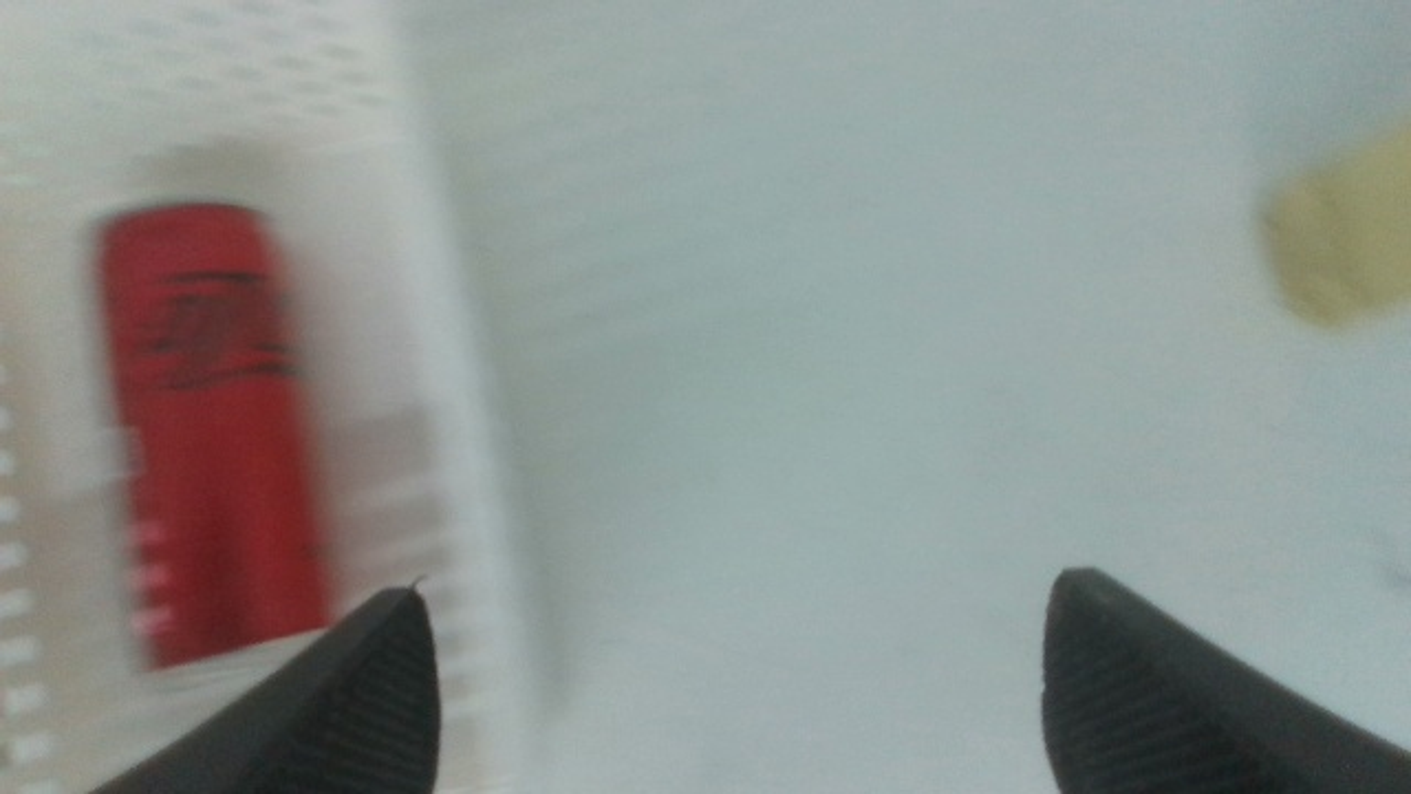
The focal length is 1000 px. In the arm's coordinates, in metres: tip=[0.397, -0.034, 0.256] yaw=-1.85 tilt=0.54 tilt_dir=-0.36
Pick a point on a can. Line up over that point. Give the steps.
Can: pixel (210, 431)
Where the gripper would land: (696, 585)
Offset right in the image ~ -0.150 m
Offset up in the image ~ 0.055 m
Image right, in the arm's axes = (cos(yaw), sin(yaw)) = (cos(-1.85), sin(-1.85)) = (-0.276, -0.961)
Image up, in the arm's axes = (-sin(yaw), cos(yaw)) = (0.961, -0.276)
Move = offset right * image right + offset up * image up = -0.150 * (-0.276, -0.961) + 0.055 * (0.961, -0.276) = (0.094, 0.129) m
New position = tip + move = (0.397, -0.034) + (0.094, 0.129) = (0.491, 0.095) m
Length of the move = sqrt(0.094**2 + 0.129**2) = 0.160 m
Lined up to begin with (within 0.02 m)? 0.160 >= 0.02, so no
